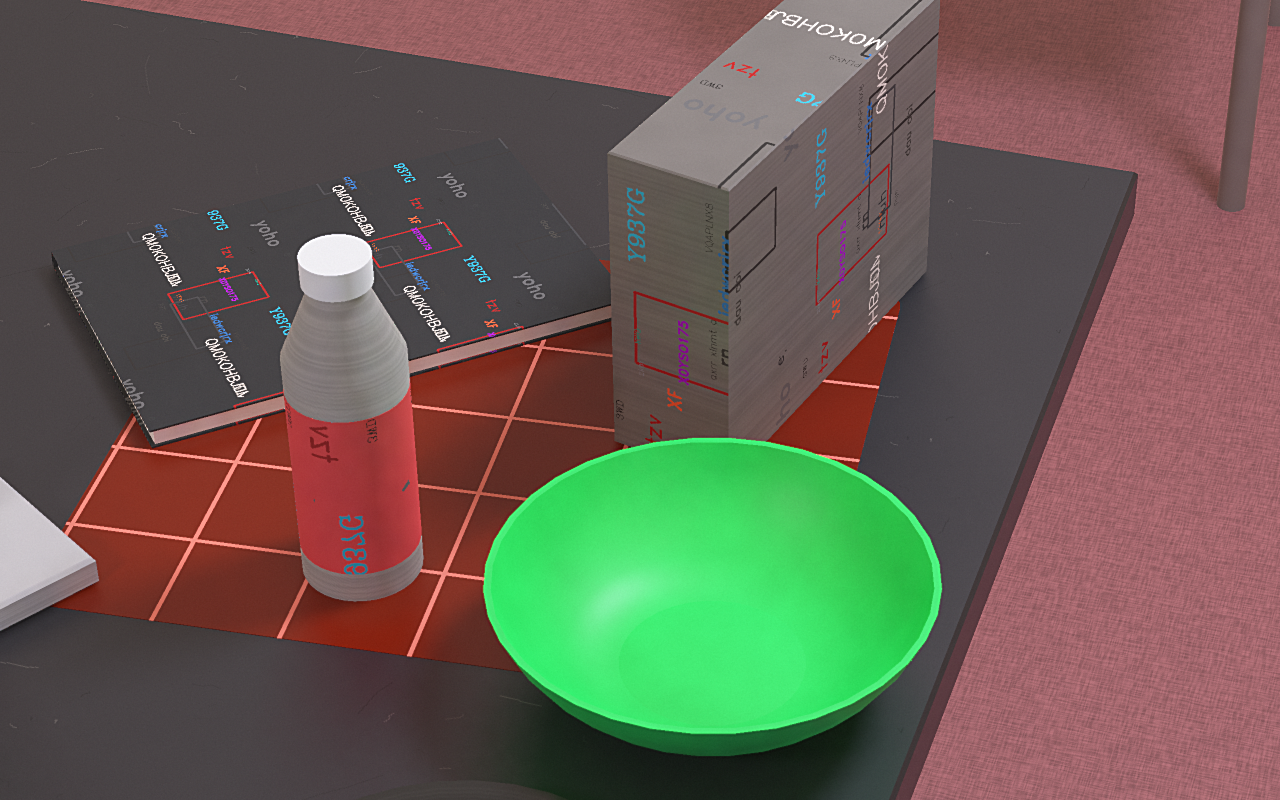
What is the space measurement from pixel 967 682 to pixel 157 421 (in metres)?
1.152

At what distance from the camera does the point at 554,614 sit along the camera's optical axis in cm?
124.5

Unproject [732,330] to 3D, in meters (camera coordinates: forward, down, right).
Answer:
(1.295, -0.030, 0.040)

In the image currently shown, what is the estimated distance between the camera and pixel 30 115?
1.609m

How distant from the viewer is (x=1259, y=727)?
7.689 ft

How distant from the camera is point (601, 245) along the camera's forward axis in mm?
1499

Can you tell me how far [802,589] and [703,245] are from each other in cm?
15.3

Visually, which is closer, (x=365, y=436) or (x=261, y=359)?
(x=365, y=436)

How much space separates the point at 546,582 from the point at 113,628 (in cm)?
18.7

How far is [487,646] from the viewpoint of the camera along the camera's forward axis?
1.255 metres

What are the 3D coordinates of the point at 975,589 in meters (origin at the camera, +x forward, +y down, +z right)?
(1.283, 0.082, 0.145)

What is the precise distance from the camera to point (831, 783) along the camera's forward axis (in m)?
1.187

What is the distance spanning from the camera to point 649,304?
1.309m

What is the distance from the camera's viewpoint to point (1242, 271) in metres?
2.853

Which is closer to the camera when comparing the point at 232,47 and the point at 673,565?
the point at 673,565

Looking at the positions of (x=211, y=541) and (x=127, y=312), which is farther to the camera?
(x=127, y=312)

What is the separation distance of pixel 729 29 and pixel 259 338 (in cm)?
188.0
